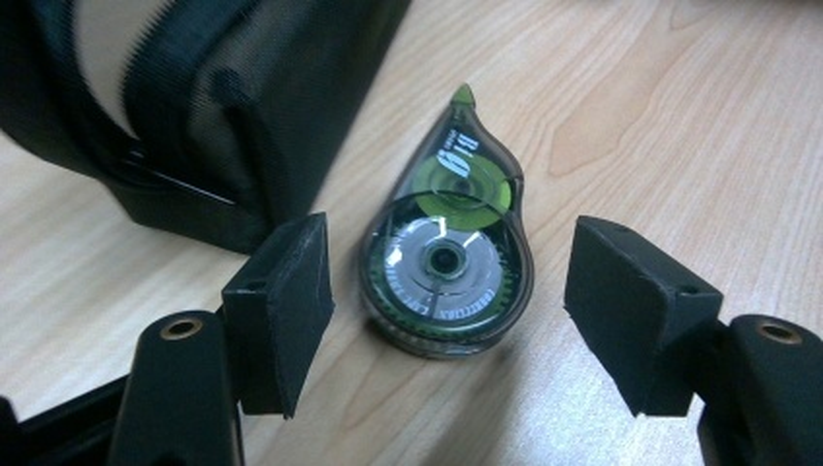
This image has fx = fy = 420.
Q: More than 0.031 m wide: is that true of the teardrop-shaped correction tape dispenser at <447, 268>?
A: Yes.
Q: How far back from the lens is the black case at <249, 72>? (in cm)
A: About 8.7 cm.
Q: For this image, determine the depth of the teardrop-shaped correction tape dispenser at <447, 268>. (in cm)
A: About 11.8 cm.
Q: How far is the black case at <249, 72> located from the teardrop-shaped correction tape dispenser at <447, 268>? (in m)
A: About 0.069 m.
